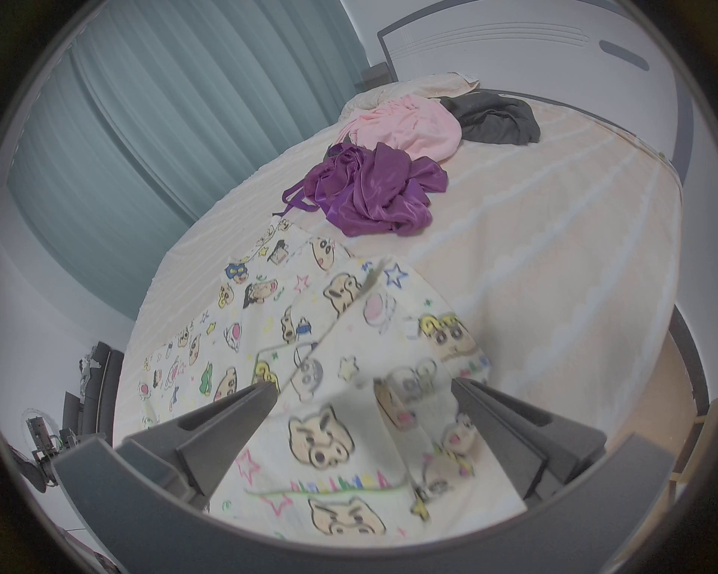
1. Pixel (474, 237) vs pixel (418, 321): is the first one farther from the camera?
Yes
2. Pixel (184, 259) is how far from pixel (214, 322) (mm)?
587
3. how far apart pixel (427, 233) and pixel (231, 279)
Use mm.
301
